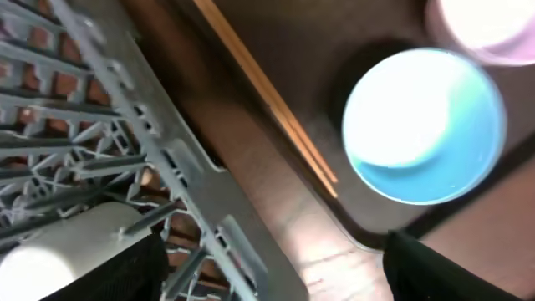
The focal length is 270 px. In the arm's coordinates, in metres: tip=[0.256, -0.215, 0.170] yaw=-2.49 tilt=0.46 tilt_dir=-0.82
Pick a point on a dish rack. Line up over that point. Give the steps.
Dish rack: pixel (99, 146)
Where the gripper would land: (277, 186)
Offset right in the picture ≈ -0.169 m
Offset up in the picture ≈ 0.037 m
Picture right, in the arm's axes = (cos(yaw), sin(yaw)) = (cos(-2.49), sin(-2.49)) = (-0.795, -0.606)
Picture up, in the arm's axes = (-sin(yaw), cos(yaw)) = (0.606, -0.795)
Move = offset right × picture right + offset up × picture up = -0.169 × (-0.795, -0.606) + 0.037 × (0.606, -0.795) = (0.157, 0.073) m
Goal = tip + move = (0.256, -0.215) + (0.157, 0.073) = (0.413, -0.142) m
Distance to move = √(0.157² + 0.073²) = 0.173 m
Lined up before moving (within 0.02 m)? 0.173 ≥ 0.02, so no
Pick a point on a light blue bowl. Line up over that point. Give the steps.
Light blue bowl: pixel (428, 183)
Where the gripper would land: (277, 186)
Offset right in the picture ≈ 0.131 m
Offset up in the picture ≈ 0.008 m
Picture right, in the arm's axes = (cos(yaw), sin(yaw)) = (cos(-2.49), sin(-2.49)) = (-0.795, -0.606)
Picture up, in the arm's axes = (-sin(yaw), cos(yaw)) = (0.606, -0.795)
Move = offset right × picture right + offset up × picture up = 0.131 × (-0.795, -0.606) + 0.008 × (0.606, -0.795) = (-0.099, -0.086) m
Goal = tip + move = (0.256, -0.215) + (-0.099, -0.086) = (0.157, -0.301) m
Distance to move = √((-0.099)² + (-0.086)²) = 0.131 m
Lined up before moving (within 0.02 m)? 0.131 ≥ 0.02, so no
